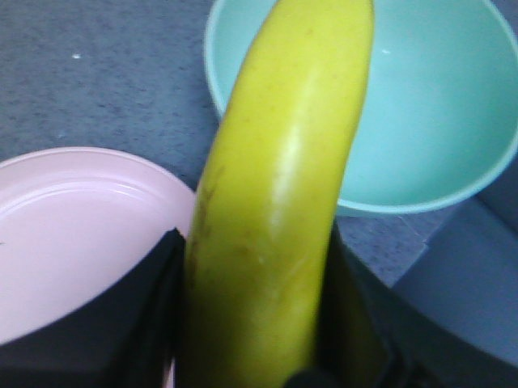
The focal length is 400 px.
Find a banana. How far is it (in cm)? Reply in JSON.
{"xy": [284, 194], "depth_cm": 9.5}
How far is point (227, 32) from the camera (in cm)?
24.8
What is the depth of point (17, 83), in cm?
29.7
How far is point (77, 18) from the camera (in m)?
0.33
